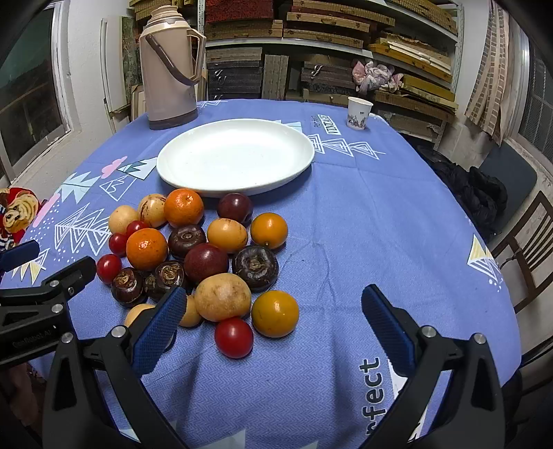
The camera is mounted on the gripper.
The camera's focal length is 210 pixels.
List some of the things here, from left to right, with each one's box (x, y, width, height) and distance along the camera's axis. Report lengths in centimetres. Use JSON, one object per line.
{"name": "red cherry tomato", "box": [96, 254, 26, 31], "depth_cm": 16.9}
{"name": "red cherry tomato", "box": [108, 233, 20, 24], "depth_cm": 19.3}
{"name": "dark brown water chestnut", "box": [111, 267, 36, 41], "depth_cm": 15.7}
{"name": "red cherry tomato", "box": [126, 220, 23, 18], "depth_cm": 20.5}
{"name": "yellow orange fruit", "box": [126, 228, 42, 43], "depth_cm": 17.5}
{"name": "dark brown water chestnut", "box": [145, 260, 43, 42], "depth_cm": 17.3}
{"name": "white oval plate", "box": [157, 119, 158, 79], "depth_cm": 35.0}
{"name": "yellow orange fruit", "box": [164, 189, 40, 39], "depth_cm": 21.7}
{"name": "dark brown water chestnut", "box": [168, 224, 39, 37], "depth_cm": 20.2}
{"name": "brown potato", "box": [179, 295, 23, 32], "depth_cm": 15.0}
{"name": "dark brown water chestnut", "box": [184, 243, 45, 41], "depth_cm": 17.0}
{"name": "brown potato", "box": [194, 273, 57, 49], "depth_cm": 13.8}
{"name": "yellow orange fruit", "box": [206, 218, 42, 35], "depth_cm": 19.7}
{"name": "red cherry tomato", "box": [214, 317, 39, 42], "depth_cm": 13.4}
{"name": "dark brown water chestnut", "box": [217, 193, 36, 31], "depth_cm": 22.2}
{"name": "dark brown water chestnut", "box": [232, 245, 47, 47], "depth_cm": 18.7}
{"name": "yellow orange fruit", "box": [250, 212, 38, 37], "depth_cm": 20.3}
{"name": "white paper cup", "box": [347, 97, 26, 33], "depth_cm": 47.4}

